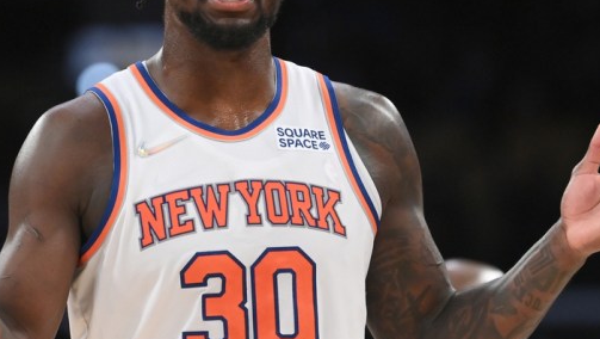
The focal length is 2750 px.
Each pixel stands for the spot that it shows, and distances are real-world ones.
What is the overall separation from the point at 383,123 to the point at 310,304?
0.81 m

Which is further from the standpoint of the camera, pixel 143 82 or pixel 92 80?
pixel 92 80

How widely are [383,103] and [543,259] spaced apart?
924 mm

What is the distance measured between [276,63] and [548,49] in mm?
16357

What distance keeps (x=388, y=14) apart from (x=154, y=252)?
18771 mm

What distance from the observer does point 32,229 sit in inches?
251

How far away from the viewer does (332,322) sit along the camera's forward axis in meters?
6.54

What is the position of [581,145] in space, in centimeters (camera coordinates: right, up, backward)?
(220, 19, -2156)

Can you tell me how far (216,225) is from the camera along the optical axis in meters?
6.46

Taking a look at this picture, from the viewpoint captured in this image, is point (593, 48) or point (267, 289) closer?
point (267, 289)

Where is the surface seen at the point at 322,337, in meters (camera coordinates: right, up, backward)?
(0.05, -0.40, -6.50)

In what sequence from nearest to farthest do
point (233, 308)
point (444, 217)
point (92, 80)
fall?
point (233, 308)
point (444, 217)
point (92, 80)

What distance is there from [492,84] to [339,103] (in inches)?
630

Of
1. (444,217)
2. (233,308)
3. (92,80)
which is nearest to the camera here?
(233,308)

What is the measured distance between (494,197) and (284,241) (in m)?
14.4

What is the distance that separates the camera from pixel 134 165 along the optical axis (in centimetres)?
659

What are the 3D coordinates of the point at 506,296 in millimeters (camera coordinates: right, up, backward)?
(502, -309, -6698)

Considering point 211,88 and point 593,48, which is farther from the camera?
point 593,48

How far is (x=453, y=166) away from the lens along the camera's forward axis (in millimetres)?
21405

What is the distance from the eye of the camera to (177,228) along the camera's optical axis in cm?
642

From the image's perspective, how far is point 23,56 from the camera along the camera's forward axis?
29870 millimetres

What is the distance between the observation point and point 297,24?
25.5 m

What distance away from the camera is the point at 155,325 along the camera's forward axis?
6360mm
